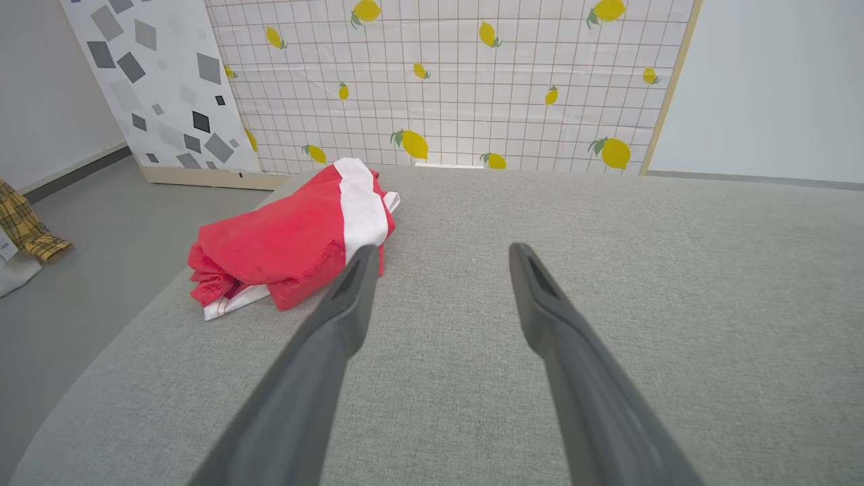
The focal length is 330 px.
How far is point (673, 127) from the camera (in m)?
1.007
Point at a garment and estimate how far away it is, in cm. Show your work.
Location: (274, 252)
Opposite edges: (195, 298), (398, 197)
Size in pixels = √((398 - 195)² + (298 - 197)²) = 227 px
Physical size ≈ 20.6 cm
Depth = focal length × physical size / size in pixels = 330 × 20.6 / 227 = 29.9 cm
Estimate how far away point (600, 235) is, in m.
0.346
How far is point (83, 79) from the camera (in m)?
1.331
